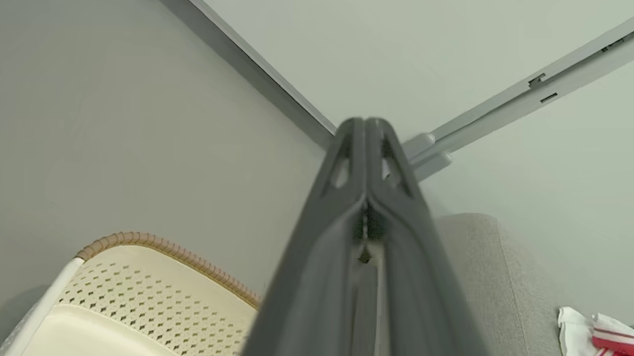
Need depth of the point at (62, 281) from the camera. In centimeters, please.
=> 36.4 centimeters.
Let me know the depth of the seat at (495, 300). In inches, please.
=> 24.4 inches.
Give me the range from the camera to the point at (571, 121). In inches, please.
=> 34.1 inches.
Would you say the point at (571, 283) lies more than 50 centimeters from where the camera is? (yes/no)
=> Yes.
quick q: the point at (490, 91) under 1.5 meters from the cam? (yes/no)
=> Yes.
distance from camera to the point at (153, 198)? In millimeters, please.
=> 656 millimeters.
